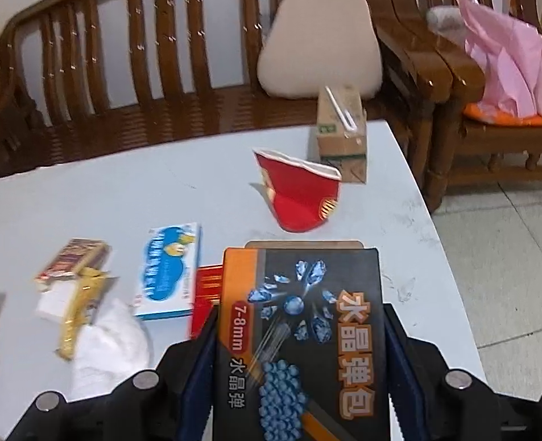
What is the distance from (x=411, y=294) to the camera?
303 millimetres

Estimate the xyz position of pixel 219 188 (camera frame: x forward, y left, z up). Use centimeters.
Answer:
(45.6, 6.8, 4.1)

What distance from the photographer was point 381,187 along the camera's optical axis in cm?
41.5

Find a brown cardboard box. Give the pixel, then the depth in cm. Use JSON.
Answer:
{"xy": [342, 130], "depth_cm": 37.4}

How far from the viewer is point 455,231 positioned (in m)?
1.012

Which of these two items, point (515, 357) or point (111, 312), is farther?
point (515, 357)

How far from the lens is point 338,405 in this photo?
8.4 centimetres

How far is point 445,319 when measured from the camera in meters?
0.277

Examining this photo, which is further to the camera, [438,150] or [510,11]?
[510,11]

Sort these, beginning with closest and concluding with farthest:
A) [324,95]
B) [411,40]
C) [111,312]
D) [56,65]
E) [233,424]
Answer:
1. [233,424]
2. [111,312]
3. [324,95]
4. [411,40]
5. [56,65]

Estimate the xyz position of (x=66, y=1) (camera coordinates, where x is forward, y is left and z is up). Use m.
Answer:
(1.070, 0.882, 0.910)

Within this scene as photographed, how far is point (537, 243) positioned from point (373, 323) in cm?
118.1

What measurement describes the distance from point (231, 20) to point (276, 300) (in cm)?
138.1

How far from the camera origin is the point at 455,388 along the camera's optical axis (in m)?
0.065

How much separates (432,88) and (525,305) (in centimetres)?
65.3

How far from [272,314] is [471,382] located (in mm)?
58

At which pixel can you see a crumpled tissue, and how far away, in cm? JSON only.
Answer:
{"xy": [108, 355], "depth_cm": 26.7}

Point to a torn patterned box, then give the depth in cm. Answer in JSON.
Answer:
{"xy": [73, 261], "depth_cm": 35.2}

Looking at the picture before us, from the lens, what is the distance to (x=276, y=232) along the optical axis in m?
0.385

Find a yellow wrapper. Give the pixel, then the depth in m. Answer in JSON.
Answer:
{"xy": [80, 313], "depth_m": 0.306}

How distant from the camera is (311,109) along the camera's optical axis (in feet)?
3.492

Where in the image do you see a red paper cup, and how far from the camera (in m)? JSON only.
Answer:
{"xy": [302, 196], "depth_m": 0.359}
